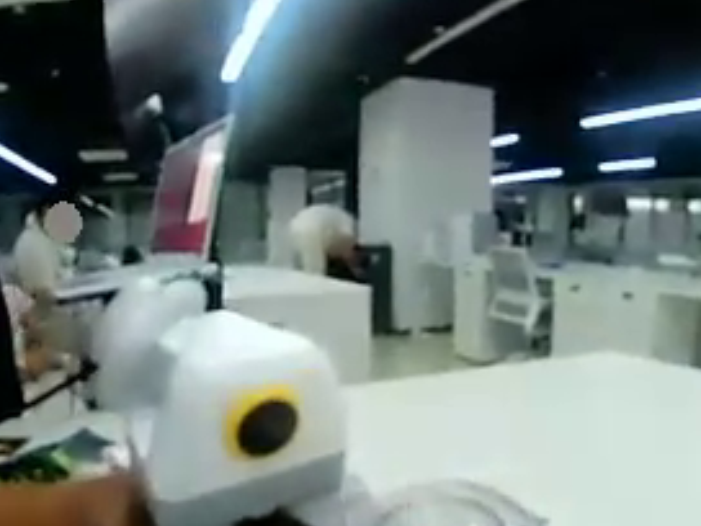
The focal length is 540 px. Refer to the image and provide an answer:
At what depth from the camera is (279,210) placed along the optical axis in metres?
5.70

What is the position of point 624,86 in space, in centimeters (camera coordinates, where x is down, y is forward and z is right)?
(-188.3, 479.4, 269.0)

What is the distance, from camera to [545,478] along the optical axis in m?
0.47

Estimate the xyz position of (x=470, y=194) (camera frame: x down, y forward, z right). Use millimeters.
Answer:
(-715, 5444, 1212)

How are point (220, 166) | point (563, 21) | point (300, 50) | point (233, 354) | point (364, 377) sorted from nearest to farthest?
1. point (233, 354)
2. point (220, 166)
3. point (364, 377)
4. point (563, 21)
5. point (300, 50)

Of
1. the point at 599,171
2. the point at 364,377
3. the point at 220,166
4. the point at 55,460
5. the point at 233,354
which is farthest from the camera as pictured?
the point at 599,171

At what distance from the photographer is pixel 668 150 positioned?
522.4 cm

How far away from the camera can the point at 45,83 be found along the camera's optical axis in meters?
4.52

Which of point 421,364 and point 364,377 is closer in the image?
point 364,377

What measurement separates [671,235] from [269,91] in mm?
4569

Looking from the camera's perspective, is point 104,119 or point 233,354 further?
point 104,119

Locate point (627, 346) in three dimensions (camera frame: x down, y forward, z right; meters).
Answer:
(0.416, 2.504, 1.421)

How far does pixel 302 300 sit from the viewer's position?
2.25 m

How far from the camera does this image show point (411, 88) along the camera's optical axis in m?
5.28

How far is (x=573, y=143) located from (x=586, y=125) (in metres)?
0.26

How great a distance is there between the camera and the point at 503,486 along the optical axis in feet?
1.50

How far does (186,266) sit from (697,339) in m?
2.67

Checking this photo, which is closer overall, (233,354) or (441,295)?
(233,354)

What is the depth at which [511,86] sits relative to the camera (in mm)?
5378

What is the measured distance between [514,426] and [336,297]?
1.69 m

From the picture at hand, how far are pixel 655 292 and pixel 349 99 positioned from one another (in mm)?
4314

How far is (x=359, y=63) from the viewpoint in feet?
16.58

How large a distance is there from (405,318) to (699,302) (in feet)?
10.26
